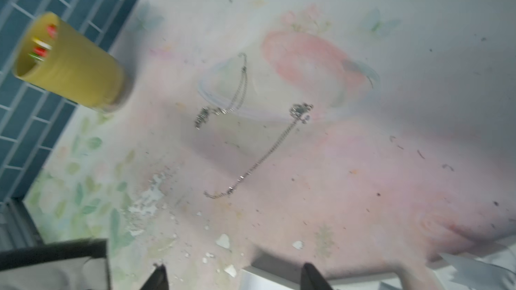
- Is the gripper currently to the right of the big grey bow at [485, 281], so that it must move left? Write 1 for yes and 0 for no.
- 0
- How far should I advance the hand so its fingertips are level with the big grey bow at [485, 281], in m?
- 0.068 m
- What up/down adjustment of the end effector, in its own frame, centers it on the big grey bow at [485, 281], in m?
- 0.103 m down
